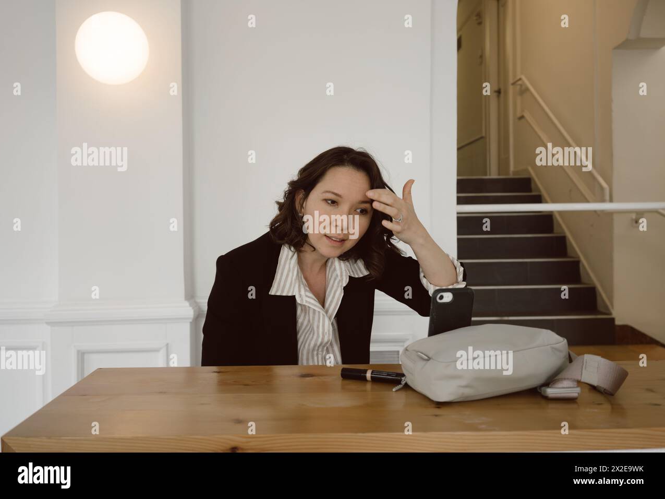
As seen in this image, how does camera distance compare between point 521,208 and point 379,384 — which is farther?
point 521,208

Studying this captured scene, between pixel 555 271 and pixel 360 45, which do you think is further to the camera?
pixel 555 271

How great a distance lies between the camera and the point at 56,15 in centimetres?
215

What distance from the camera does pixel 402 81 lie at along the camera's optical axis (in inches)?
91.9

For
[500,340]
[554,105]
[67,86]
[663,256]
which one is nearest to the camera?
[500,340]

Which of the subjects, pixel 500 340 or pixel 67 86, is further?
pixel 67 86

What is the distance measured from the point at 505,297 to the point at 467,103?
4.07 metres

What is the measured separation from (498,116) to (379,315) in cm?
504

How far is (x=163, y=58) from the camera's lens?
2.19 m

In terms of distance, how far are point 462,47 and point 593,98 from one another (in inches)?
150

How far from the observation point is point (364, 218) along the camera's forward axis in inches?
63.0

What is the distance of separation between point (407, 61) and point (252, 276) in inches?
52.4

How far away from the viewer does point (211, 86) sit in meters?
2.32

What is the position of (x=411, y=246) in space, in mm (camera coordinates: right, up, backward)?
(236, 8, -1512)

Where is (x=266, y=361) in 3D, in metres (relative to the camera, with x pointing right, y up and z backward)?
(-0.21, -0.36, -1.62)

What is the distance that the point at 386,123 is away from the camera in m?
2.33

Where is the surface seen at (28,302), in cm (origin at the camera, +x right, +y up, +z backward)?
(-138, -24, -230)

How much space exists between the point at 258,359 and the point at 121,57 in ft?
4.59

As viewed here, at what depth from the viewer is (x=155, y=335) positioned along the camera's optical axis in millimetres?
2212

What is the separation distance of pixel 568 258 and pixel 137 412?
4620mm

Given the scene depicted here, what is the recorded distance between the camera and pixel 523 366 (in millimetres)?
876

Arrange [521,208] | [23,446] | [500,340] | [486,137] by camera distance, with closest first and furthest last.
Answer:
[23,446] < [500,340] < [521,208] < [486,137]

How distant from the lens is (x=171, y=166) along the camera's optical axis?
220 cm
